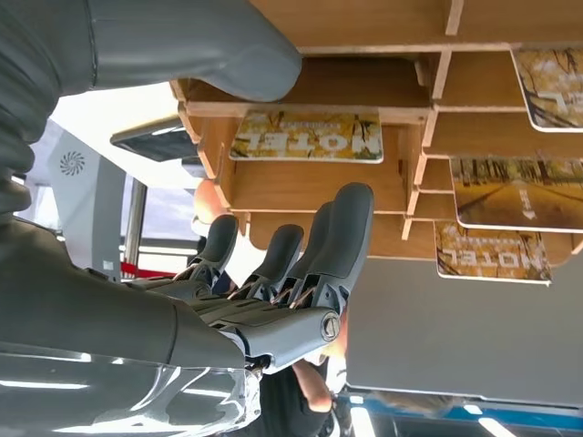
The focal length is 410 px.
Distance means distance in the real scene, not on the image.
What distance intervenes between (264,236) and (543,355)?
361 mm

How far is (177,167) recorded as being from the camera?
609mm

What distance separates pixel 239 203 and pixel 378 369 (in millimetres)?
281

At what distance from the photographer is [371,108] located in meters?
0.172

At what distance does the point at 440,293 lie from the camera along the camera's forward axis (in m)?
0.468

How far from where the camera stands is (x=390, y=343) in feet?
1.468

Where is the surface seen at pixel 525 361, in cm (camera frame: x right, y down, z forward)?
(25.5, 15.7, 43.6)

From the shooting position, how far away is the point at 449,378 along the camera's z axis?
16.99 inches

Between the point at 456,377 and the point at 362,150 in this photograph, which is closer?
the point at 362,150

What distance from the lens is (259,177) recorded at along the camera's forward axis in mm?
257

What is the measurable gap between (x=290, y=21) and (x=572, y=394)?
1.569ft

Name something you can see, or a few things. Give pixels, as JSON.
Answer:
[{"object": "box", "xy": [424, 164]}]

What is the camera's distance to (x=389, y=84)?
0.605ft

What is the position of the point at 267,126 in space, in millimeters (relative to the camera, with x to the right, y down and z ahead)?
(-10, -39, 171)

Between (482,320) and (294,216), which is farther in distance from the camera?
(482,320)

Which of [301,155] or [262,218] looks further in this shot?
[262,218]

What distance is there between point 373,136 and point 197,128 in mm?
92

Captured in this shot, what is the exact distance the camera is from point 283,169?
257mm
